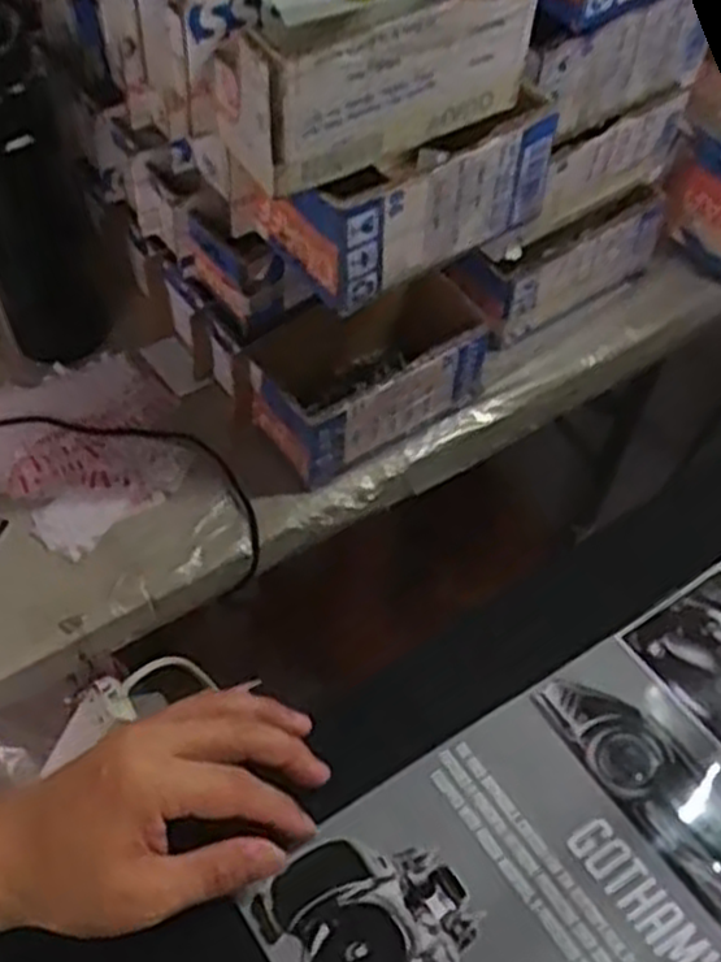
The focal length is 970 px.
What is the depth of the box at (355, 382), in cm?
69.2
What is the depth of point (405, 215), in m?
0.524
